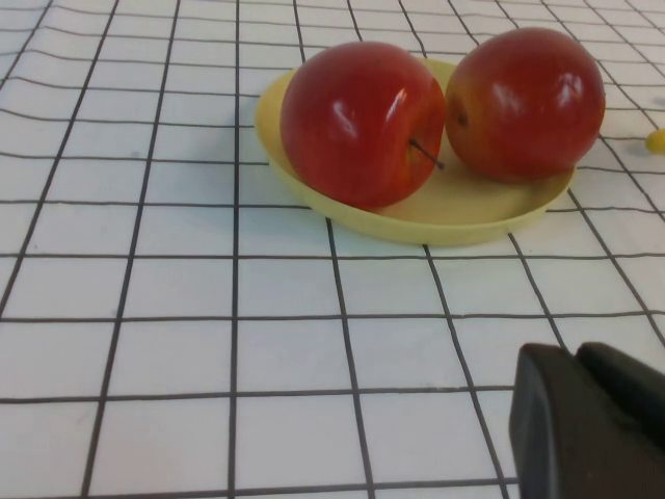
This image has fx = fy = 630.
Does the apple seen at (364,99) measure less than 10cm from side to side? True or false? true
